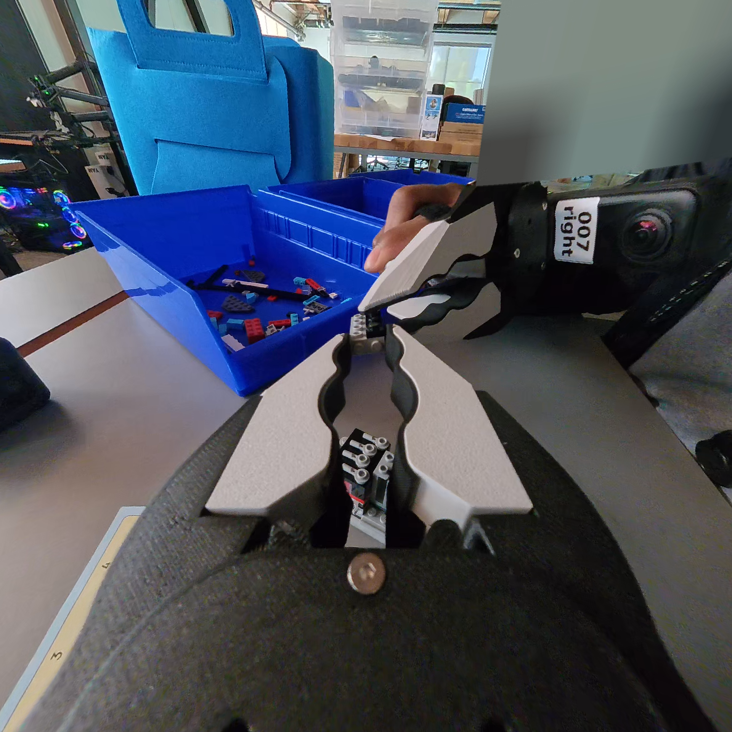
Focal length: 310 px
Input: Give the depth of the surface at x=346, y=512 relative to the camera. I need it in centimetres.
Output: 18.1 cm
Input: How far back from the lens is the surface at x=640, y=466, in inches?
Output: 9.1 in
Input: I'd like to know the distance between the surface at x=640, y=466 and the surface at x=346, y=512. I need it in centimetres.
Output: 22.5 cm
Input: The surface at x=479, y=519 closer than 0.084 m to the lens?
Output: Yes
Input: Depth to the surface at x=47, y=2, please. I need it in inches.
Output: 120.0 in
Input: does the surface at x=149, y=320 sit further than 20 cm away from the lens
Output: Yes
